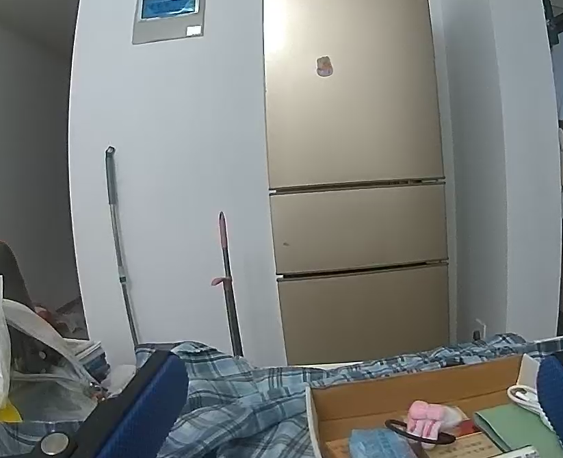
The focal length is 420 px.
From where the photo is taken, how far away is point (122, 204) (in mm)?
1712

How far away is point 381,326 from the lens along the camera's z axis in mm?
1220

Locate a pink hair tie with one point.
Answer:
(427, 420)

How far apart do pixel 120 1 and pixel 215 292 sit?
1379mm

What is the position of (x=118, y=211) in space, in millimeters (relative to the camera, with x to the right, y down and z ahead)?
(-705, -72, 1715)

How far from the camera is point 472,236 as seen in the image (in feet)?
5.107

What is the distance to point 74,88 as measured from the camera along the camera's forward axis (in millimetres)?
1669

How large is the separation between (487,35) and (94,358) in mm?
1497

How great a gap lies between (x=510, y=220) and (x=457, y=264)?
1.583 feet

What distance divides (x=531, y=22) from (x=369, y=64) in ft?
2.240

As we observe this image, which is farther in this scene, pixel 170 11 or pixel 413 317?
pixel 170 11

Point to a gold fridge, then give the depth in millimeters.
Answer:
(358,153), 1177 millimeters

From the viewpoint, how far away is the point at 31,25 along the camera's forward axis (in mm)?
2681

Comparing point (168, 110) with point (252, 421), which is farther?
point (168, 110)

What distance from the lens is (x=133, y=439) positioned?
0.275ft

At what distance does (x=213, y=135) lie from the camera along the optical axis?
1.682 metres

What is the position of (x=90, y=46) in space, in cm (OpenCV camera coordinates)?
(-90.5, -80.8, 165.0)

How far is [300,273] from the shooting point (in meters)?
1.216

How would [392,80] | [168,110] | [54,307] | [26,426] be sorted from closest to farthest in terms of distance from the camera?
1. [26,426]
2. [392,80]
3. [168,110]
4. [54,307]
